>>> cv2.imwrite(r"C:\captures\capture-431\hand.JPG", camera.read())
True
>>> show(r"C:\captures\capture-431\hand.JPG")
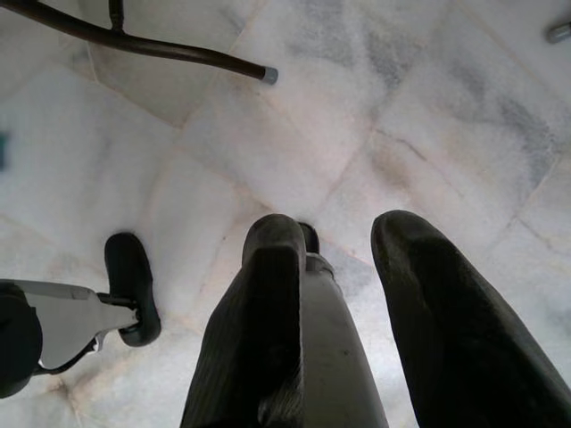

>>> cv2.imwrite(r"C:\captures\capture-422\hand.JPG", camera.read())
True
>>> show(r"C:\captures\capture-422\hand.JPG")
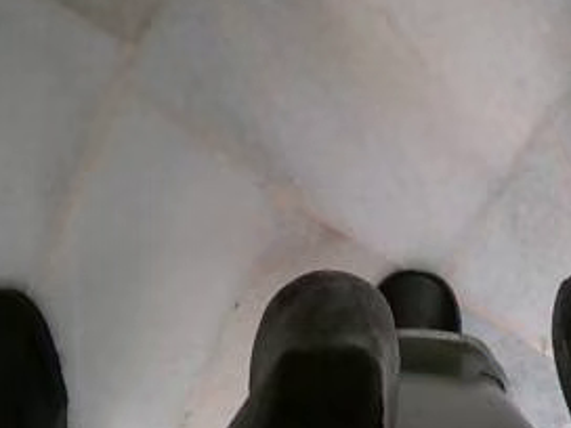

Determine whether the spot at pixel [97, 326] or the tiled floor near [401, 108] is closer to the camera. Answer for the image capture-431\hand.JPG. Should be the spot at pixel [97, 326].
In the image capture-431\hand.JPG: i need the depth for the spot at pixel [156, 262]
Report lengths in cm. Roughly 62.7 cm from the viewpoint.
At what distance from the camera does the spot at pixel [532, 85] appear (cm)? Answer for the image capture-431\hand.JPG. It's roughly 59.2 cm from the lens.
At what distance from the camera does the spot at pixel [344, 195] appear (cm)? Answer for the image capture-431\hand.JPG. 61.2 cm or so.
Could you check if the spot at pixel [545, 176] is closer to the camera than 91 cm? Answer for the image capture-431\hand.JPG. Yes
